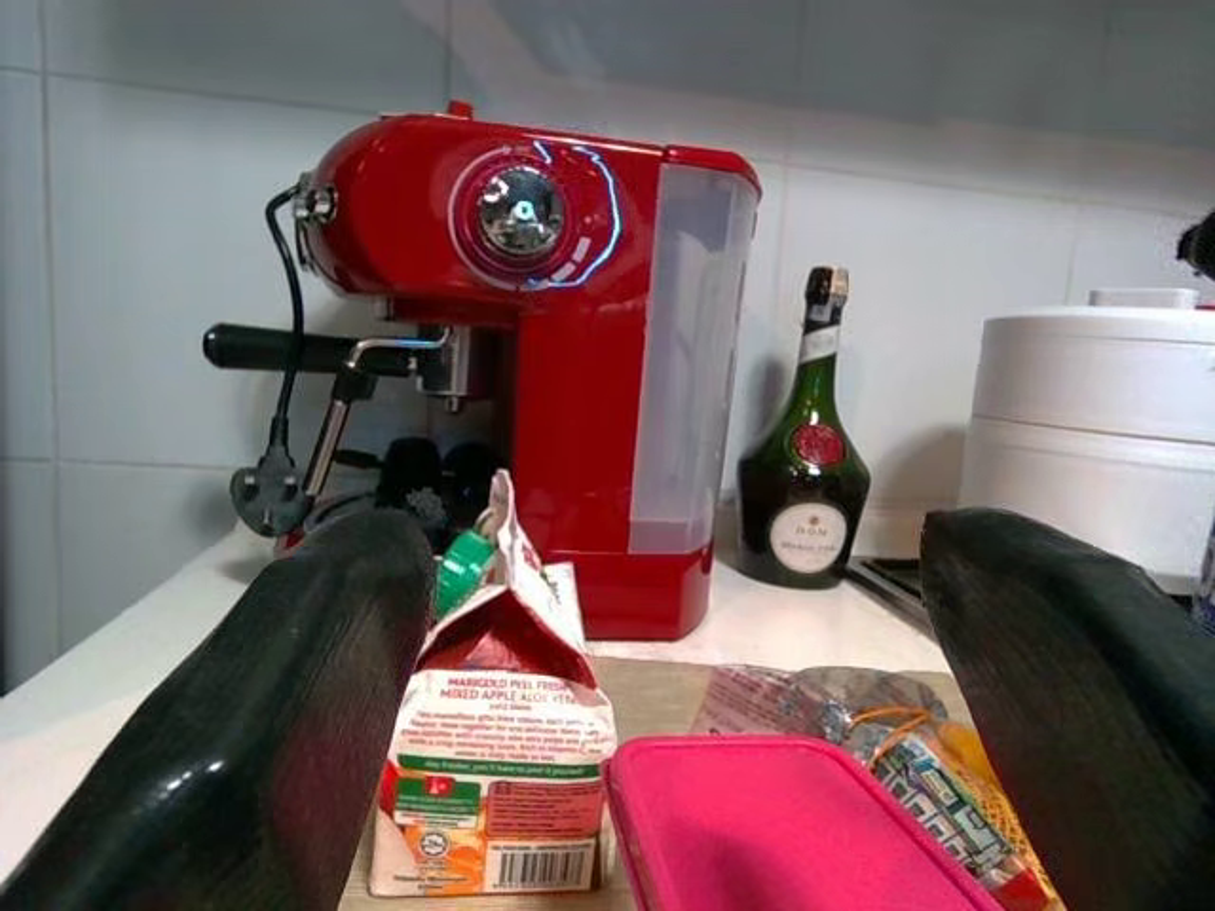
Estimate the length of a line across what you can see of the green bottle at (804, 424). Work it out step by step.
True size ≈ 22.6 cm
Endpoints: (804, 285), (804, 581)
Size in pixels = 581 − 285 = 296 px
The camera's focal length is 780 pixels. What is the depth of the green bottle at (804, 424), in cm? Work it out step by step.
Distance = focal length × true size / size in pixels = 780 × 22.6 / 296 = 59.6 cm
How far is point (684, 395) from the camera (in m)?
0.446
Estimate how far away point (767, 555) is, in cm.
58.6
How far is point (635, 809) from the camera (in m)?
0.159
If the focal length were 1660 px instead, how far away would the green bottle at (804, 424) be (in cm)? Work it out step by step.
Distance = focal length × true size / size in pixels = 1660 × 22.6 / 296 = 126.7 cm
